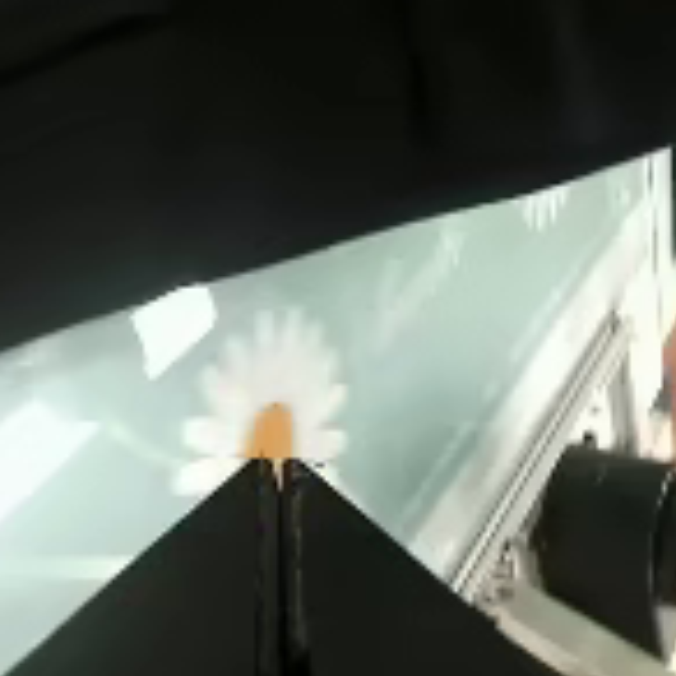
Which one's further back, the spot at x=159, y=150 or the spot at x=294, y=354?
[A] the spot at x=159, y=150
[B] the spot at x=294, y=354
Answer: [B] the spot at x=294, y=354
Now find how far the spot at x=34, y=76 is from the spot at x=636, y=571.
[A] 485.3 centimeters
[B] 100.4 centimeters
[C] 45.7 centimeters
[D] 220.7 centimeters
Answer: [C] 45.7 centimeters
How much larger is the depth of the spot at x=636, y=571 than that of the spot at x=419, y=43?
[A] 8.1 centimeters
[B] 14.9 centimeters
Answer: [B] 14.9 centimeters
